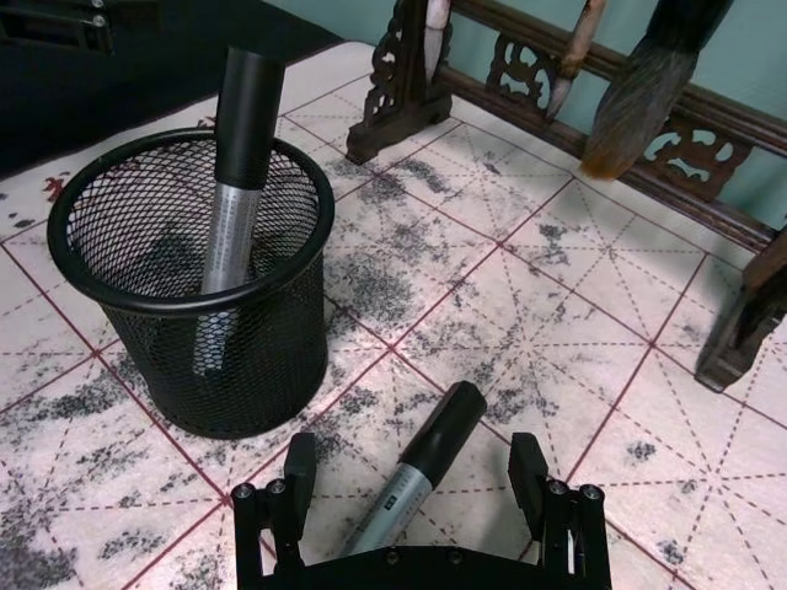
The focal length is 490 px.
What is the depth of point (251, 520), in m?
0.127
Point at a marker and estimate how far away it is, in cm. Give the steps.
Location: (431, 454)
Edge pixels: (398, 464), (434, 487)
Span in the image = √((434 − 398)² + (487 − 464)²) = 43 px
True span ≈ 1.7 cm
Depth = focal length × true span ÷ span in the image = 490 × 1.7 ÷ 43 = 19.4 cm
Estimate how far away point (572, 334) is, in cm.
25.6
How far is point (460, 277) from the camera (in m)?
0.275
